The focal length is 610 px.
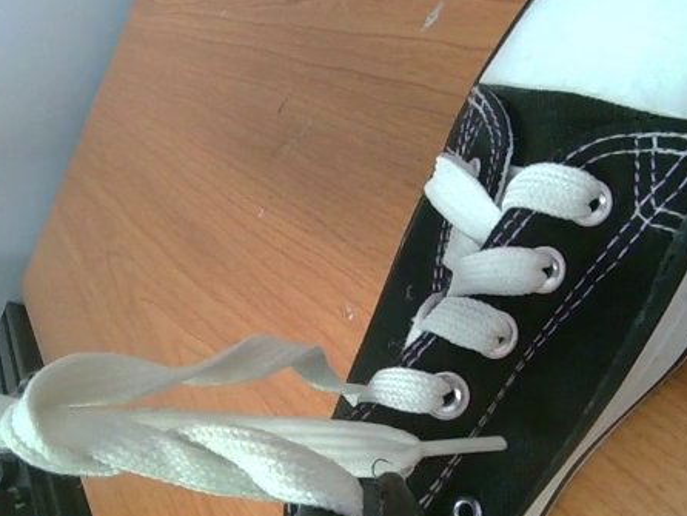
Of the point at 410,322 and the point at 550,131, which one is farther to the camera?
the point at 410,322

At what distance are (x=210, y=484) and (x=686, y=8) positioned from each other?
0.421 feet

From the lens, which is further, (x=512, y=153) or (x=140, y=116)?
(x=140, y=116)

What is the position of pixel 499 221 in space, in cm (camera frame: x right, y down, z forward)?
(3.4, -0.8, 13.0)

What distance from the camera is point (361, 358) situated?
0.182 meters

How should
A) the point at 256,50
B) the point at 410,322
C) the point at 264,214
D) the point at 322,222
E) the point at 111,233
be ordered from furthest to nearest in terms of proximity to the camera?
the point at 111,233, the point at 256,50, the point at 264,214, the point at 322,222, the point at 410,322

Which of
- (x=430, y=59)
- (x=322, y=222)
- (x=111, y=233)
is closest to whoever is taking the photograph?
(x=430, y=59)

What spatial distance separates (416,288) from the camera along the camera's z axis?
16.7 centimetres

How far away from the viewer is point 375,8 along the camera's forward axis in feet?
0.904

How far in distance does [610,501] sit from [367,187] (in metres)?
0.147

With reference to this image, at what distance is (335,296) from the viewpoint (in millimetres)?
244

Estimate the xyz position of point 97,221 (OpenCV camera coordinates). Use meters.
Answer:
(-0.198, -0.029, 0.489)

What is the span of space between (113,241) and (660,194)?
40.5 centimetres

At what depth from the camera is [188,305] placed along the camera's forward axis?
1.097 feet

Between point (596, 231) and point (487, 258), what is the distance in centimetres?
2.4

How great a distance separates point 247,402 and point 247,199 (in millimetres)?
107

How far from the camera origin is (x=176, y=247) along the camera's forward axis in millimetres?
365

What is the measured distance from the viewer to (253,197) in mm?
313

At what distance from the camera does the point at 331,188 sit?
0.265m

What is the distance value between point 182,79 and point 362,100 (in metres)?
0.211

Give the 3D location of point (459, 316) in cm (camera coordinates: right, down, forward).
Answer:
(2.4, 1.2, 12.5)

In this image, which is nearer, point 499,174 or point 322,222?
point 499,174

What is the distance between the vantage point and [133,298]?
39.4 cm
